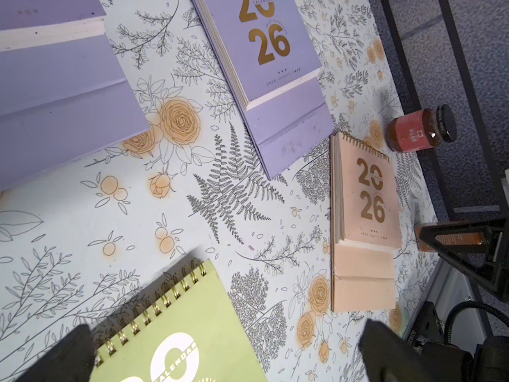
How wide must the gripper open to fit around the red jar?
5.8 cm.
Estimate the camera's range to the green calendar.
19.6 cm.
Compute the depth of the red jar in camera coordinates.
43.7 cm.
